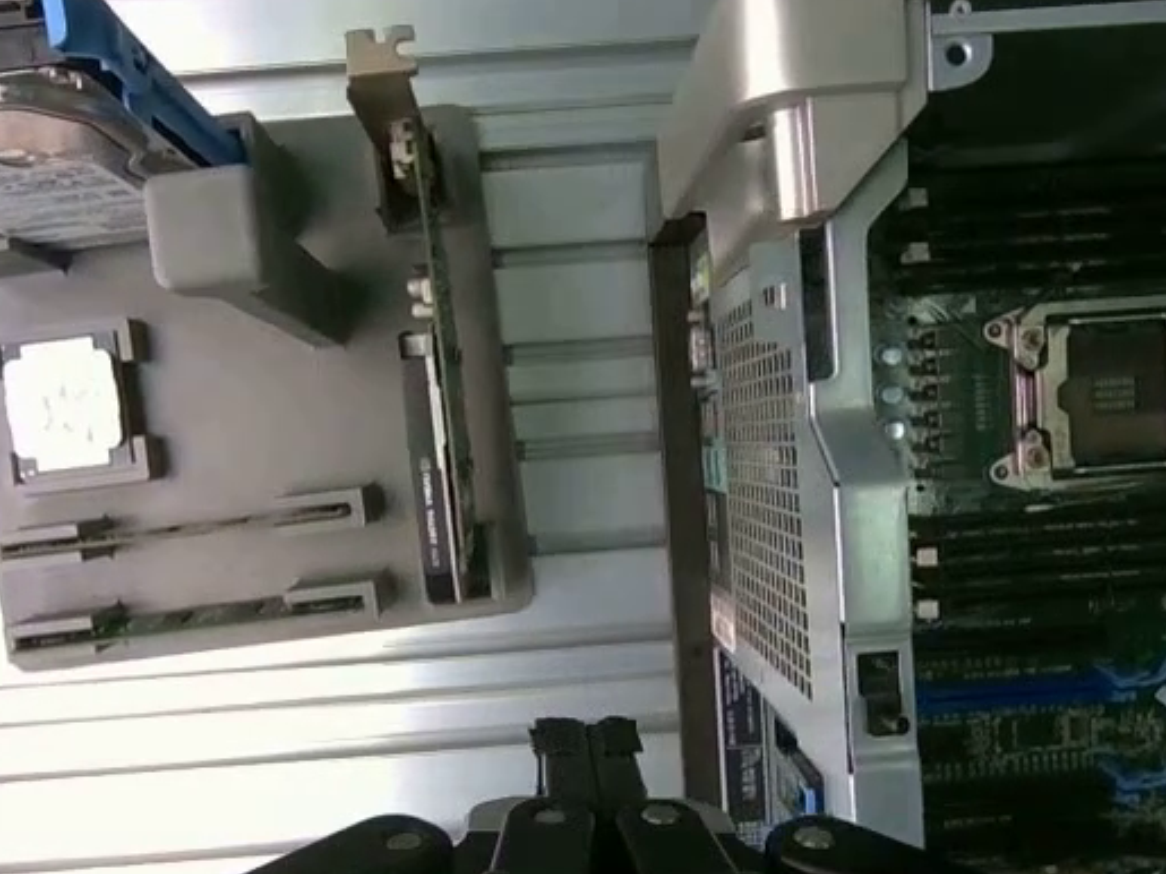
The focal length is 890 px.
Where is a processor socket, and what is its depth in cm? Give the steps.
Location: (1117, 379)
Edges: (1107, 302), (1118, 485)
Size in pixels = √((1118 - 1107)² + (485 - 302)²) = 183 px
Physical size ≈ 7.3 cm
Depth = focal length × physical size / size in pixels = 890 × 7.3 / 183 = 35.5 cm
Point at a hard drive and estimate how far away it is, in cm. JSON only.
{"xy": [5, 118], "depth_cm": 22.3}
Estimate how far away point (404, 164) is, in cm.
28.5
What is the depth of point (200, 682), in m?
0.371
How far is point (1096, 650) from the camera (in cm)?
36.0
